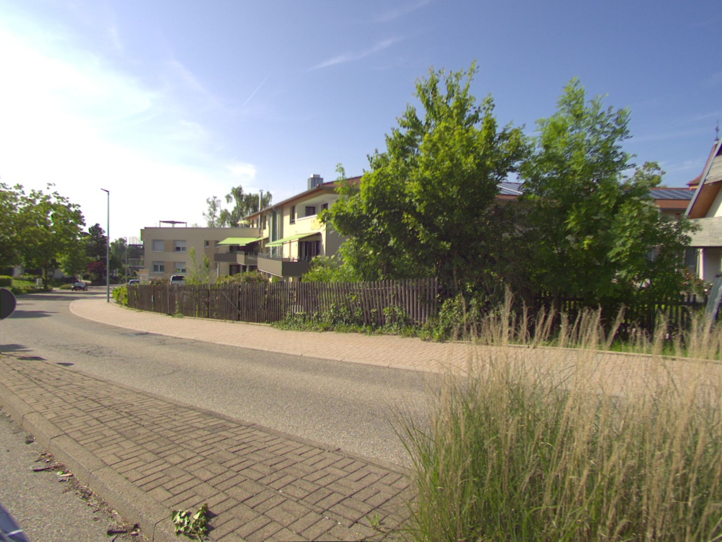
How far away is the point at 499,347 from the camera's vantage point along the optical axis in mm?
8398

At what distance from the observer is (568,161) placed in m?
9.16

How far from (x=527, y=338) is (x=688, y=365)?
2615mm

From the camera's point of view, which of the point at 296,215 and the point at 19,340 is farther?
the point at 296,215

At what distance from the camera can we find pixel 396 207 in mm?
10306

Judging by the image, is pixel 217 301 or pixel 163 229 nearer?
pixel 217 301

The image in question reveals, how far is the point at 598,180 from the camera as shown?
9.46 m

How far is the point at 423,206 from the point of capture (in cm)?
897

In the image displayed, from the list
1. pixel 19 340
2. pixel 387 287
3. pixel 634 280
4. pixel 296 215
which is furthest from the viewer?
pixel 296 215

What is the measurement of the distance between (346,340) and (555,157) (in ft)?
18.7

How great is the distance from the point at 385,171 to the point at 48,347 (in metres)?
8.62

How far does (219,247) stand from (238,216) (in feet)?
68.4

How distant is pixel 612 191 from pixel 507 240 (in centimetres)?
191

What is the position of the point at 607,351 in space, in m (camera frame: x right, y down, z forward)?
(3.97, 1.26, 7.53)

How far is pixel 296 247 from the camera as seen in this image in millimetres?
38677

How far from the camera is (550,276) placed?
8.71 meters

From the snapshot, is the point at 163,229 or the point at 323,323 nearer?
the point at 323,323

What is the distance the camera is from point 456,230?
904cm

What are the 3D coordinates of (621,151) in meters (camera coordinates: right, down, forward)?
(4.86, -2.17, 8.75)

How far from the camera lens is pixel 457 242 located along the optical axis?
9157 mm

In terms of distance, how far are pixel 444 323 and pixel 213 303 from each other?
9.20m

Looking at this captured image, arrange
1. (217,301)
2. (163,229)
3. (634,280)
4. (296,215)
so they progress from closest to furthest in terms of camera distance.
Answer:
(634,280) → (217,301) → (296,215) → (163,229)

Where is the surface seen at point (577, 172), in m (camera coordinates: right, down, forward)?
(3.95, -1.75, 8.50)
